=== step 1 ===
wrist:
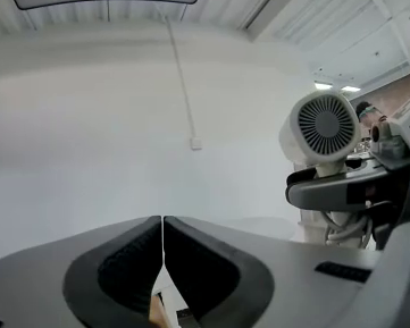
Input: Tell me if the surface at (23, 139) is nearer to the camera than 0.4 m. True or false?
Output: false
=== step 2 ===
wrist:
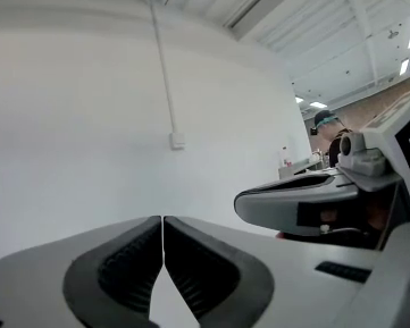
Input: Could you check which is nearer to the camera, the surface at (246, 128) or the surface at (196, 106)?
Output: the surface at (196, 106)
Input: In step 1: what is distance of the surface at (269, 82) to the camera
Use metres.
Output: 1.812 m
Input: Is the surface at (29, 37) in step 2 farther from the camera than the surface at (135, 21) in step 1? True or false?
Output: false
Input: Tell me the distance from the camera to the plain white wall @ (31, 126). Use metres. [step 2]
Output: 0.542 m
